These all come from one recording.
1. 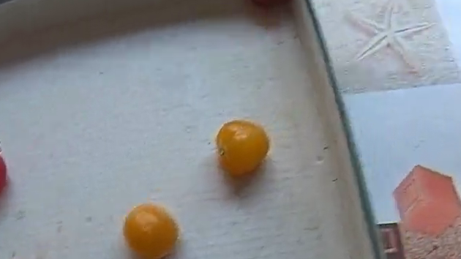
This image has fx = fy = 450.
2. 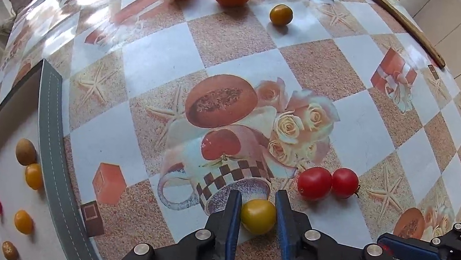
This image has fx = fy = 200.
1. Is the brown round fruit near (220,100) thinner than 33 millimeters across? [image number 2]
No.
